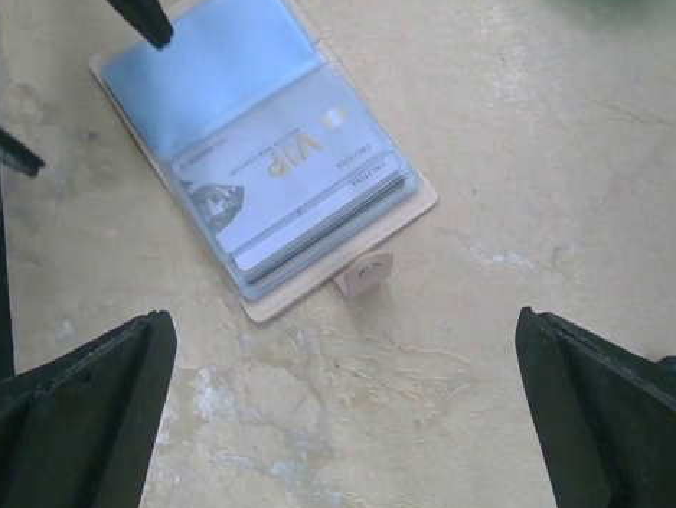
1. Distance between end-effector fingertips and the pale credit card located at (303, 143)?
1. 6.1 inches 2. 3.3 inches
1
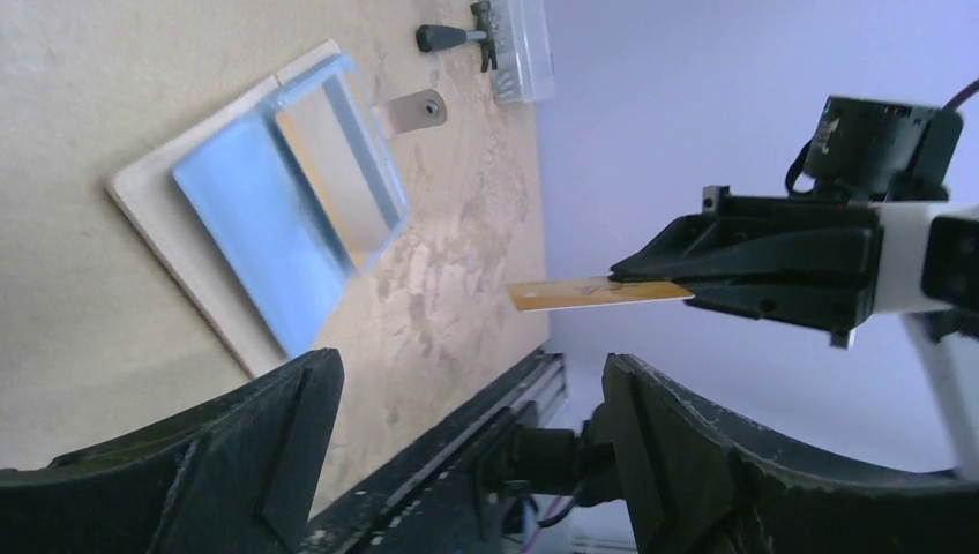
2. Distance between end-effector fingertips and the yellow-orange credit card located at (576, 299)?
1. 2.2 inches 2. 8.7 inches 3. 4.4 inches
3
